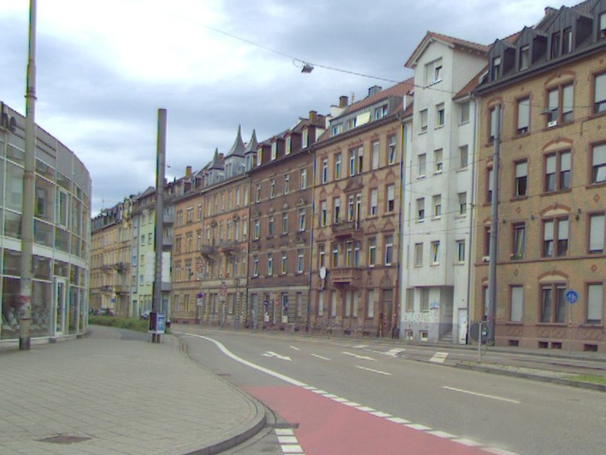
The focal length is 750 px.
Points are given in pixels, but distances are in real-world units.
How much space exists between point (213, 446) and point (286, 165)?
2347 inches

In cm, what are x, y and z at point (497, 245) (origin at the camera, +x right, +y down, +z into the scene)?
(1103, 100, 4275)

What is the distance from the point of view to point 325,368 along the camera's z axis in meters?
19.5

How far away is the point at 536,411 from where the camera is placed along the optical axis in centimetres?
1180

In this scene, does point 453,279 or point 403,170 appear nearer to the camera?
point 453,279

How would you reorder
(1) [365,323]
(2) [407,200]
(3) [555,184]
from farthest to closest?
(1) [365,323]
(2) [407,200]
(3) [555,184]

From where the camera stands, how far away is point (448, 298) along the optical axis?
47636mm

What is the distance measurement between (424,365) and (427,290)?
27869 mm

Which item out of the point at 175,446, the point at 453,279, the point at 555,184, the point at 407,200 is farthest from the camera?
the point at 407,200

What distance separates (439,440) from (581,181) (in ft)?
103

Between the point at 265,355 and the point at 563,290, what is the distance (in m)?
17.6

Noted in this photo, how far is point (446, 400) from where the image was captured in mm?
13153

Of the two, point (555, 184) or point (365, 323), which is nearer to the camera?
point (555, 184)

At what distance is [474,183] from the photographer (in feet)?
148

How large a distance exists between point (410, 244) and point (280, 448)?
4128 cm

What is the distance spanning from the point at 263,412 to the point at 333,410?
1.11m

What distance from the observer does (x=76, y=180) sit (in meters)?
31.7

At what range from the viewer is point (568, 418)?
36.3 feet

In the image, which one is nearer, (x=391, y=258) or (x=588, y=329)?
(x=588, y=329)

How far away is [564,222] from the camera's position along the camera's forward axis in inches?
1520

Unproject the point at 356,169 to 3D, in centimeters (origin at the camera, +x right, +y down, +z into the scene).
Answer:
(398, -406, 5691)

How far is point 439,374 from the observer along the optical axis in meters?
17.9

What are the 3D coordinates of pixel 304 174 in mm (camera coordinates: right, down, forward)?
(164, -4143, 64333)
